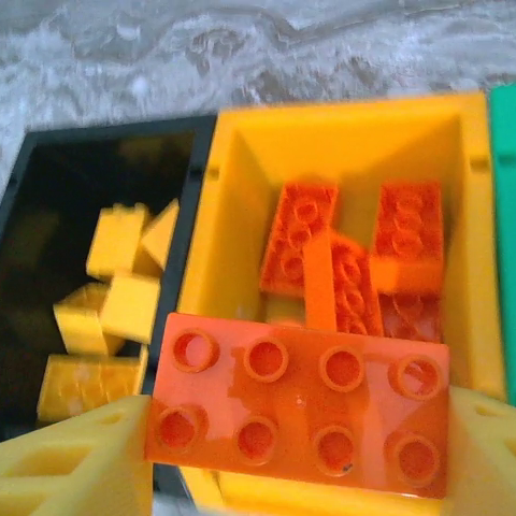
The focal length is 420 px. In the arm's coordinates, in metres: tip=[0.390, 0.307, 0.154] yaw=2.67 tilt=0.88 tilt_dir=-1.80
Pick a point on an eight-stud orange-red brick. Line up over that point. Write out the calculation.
Eight-stud orange-red brick: pixel (301, 404)
Going straight down, the gripper lands at: (295, 417)
Gap right in the image ≈ 0.004 m
Gap up in the image ≈ 0.002 m
Image right, in the arm's axes = (cos(yaw), sin(yaw)) = (cos(2.67), sin(2.67)) = (-0.891, 0.454)
Image up, in the arm's axes = (-sin(yaw), cos(yaw)) = (-0.454, -0.891)
Move = gap right × image right + gap up × image up = 0.004 × (-0.891, 0.454) + 0.002 × (-0.454, -0.891) = (-0.004, 0.000) m
New position = tip + move = (0.390, 0.307) + (-0.004, 0.000) = (0.386, 0.307) m
Distance to move = √((-0.004)² + 0.000²) = 0.004 m
Lined up before the move (within 0.02 m)? 0.004 < 0.02, so yes
